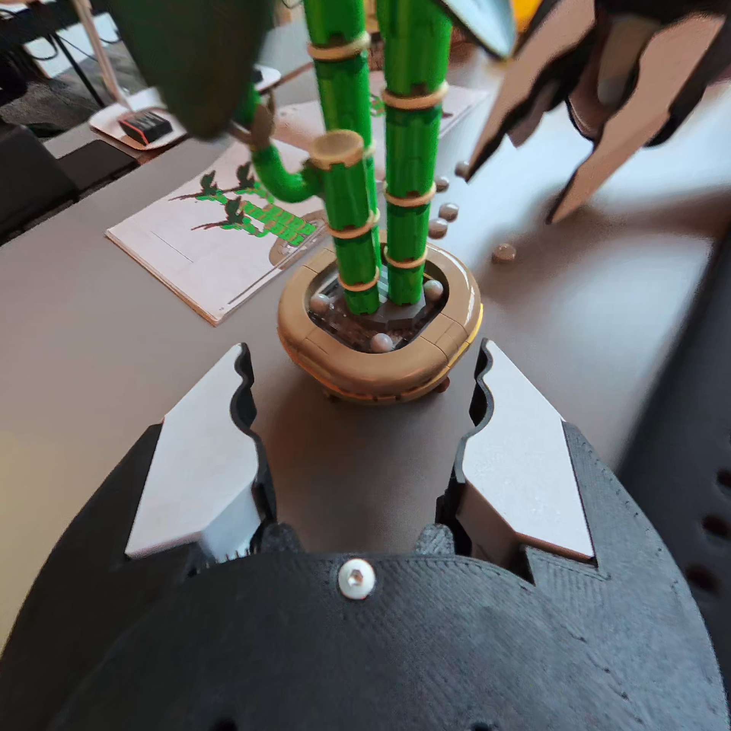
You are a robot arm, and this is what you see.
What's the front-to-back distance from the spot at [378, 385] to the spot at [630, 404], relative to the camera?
about 1.4 inches
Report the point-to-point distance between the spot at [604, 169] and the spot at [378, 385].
about 6.8 inches
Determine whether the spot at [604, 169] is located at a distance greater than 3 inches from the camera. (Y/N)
Y
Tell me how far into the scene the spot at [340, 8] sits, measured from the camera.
about 2.5 inches
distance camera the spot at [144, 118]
about 14.3 inches
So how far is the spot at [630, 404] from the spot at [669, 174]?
about 8.7 inches
